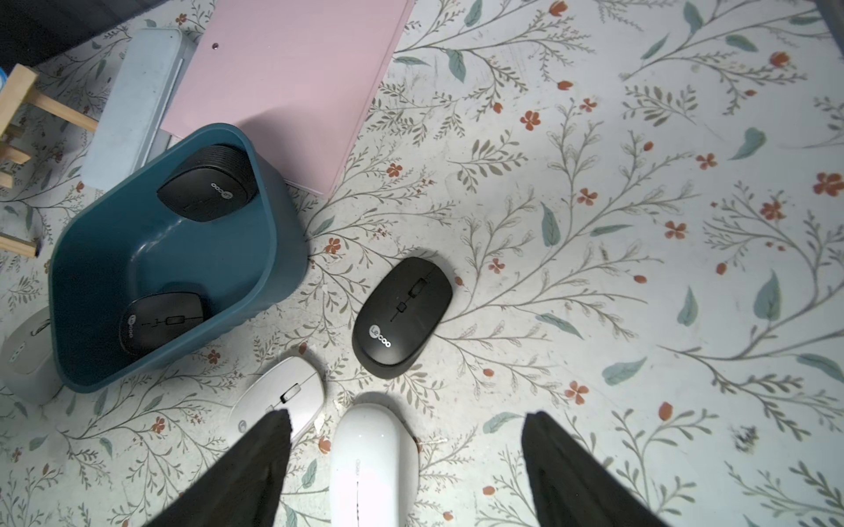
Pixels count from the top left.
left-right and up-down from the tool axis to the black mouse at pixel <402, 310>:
7 mm left, 50 mm down
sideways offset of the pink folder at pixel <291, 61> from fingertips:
134 mm left
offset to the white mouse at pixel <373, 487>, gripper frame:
26 mm left, 145 mm down, 59 mm forward
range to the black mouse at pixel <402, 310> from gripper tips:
138 mm
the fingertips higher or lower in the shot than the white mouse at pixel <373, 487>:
higher
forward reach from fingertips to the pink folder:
322 mm
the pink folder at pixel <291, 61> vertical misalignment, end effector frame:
123 mm up
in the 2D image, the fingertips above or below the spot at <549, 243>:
below
